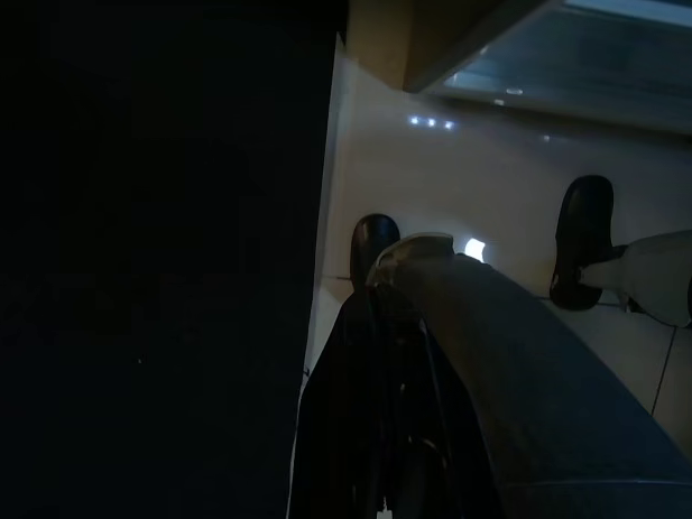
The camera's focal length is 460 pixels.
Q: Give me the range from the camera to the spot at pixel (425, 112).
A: It's about 23.2in away.
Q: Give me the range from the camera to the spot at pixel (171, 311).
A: It's about 22.2in away.
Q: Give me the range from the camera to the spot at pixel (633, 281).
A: It's about 18.2in away.
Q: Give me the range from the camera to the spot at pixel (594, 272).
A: It's about 22.4in away.
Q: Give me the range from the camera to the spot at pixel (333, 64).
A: It's about 21.2in away.
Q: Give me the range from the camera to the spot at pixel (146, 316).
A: It's about 22.2in away.
